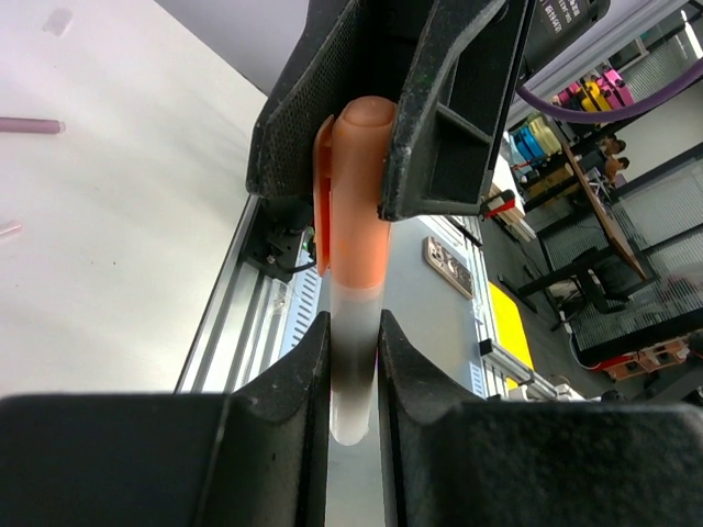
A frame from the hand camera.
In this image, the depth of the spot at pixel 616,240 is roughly 3.074 m.
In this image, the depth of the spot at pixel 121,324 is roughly 0.362 m.
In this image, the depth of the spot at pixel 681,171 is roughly 4.083 m.
